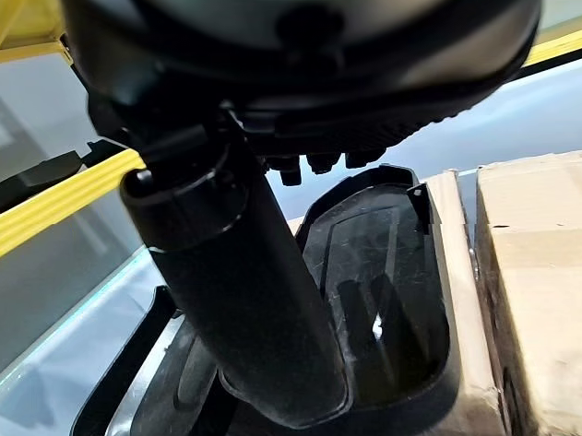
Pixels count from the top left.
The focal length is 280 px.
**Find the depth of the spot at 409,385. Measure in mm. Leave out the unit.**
132

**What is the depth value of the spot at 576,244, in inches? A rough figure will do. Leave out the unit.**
7

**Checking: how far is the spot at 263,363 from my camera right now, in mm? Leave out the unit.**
68

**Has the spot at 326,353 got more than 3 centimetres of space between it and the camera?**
Yep.

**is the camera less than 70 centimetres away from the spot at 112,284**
Yep.

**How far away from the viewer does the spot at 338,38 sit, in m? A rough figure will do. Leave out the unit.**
0.05

